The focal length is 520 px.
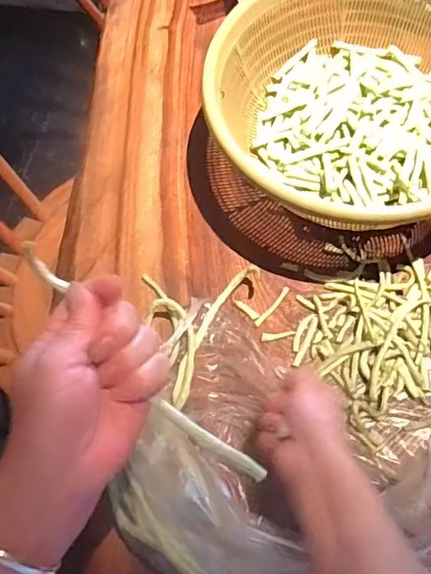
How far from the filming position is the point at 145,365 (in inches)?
11.70

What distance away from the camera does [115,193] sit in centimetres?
62.4

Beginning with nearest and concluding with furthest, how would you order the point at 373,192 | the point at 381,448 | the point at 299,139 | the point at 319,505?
1. the point at 319,505
2. the point at 381,448
3. the point at 373,192
4. the point at 299,139

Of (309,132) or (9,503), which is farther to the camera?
(309,132)

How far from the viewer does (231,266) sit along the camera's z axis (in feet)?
1.897

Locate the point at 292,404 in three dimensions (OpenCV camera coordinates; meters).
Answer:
(0.061, 0.092, 0.402)

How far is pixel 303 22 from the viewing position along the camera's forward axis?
601 mm

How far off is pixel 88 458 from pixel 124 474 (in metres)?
0.211

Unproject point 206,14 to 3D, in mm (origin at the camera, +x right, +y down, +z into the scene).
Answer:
(-11, -381, 720)

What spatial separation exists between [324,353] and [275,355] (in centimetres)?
5.0

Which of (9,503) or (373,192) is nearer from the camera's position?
(9,503)

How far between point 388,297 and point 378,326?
1.42 inches

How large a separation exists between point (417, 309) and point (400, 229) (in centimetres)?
10.1

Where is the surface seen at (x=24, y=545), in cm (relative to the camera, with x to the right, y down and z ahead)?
(-9.4, 12.9, 27.4)

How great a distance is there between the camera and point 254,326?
54.5 cm

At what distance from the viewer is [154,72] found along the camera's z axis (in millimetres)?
691

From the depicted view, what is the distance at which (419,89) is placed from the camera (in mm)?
578

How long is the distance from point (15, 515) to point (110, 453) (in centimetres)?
5.2

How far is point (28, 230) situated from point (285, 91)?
0.508m

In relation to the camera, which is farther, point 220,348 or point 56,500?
point 220,348

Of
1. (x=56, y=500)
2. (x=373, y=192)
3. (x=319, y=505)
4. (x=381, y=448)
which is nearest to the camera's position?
(x=56, y=500)

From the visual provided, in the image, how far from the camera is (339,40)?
0.634 meters

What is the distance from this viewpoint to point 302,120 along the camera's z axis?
0.592m
